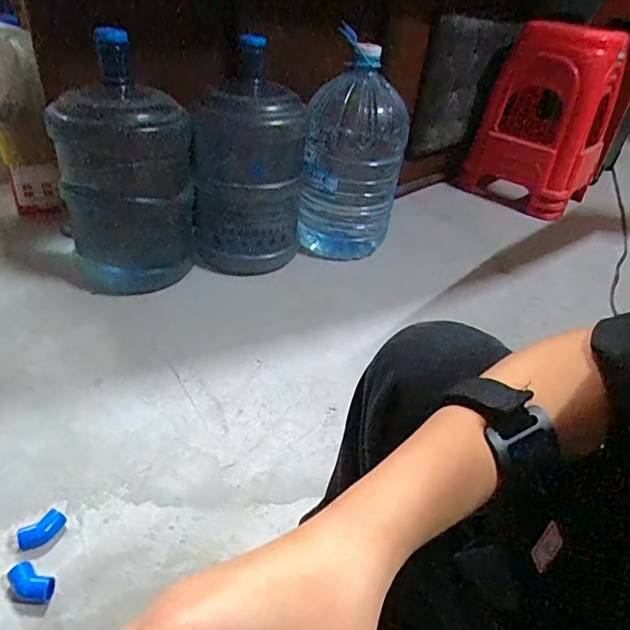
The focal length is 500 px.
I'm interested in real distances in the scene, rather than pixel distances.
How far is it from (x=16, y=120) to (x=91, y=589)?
3.229 feet

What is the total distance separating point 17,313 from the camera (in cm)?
93.8

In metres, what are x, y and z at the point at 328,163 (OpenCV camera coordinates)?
(0.029, -0.323, 1.072)

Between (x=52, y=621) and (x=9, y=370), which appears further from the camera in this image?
(x=9, y=370)

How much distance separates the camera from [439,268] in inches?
58.95

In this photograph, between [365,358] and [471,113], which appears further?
[471,113]

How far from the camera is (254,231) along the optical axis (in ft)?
3.713

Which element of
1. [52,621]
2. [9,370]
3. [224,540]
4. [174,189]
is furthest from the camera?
[174,189]

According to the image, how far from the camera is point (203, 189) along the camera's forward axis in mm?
1039

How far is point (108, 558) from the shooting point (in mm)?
624

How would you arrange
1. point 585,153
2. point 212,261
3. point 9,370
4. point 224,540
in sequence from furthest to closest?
1. point 585,153
2. point 212,261
3. point 9,370
4. point 224,540

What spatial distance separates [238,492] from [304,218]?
664 mm

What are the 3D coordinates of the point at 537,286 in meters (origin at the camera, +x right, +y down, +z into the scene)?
(0.537, -0.068, 1.214)

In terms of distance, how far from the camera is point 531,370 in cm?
27.7

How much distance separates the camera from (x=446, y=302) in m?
1.222

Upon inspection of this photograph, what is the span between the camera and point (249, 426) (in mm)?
814

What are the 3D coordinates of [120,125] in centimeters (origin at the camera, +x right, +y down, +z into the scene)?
(-34.5, -33.8, 89.3)

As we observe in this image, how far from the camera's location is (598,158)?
1.543 meters

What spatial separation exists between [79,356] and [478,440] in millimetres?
832

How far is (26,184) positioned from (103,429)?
72.0 cm

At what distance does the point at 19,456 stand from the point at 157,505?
21.8 centimetres

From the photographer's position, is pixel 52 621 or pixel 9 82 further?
pixel 9 82

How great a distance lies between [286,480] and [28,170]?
951 mm
